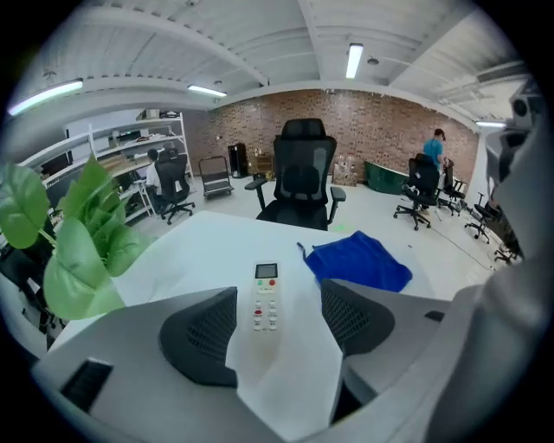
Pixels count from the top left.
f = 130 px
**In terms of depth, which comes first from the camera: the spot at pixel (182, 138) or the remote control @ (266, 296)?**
The remote control @ (266, 296).

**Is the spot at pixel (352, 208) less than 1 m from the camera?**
No.

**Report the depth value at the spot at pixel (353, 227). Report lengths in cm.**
~159.6 cm.

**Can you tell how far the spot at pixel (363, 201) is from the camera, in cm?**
~229.5 cm.

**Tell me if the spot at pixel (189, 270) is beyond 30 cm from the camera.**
No.

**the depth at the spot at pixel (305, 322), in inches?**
~5.2 in.

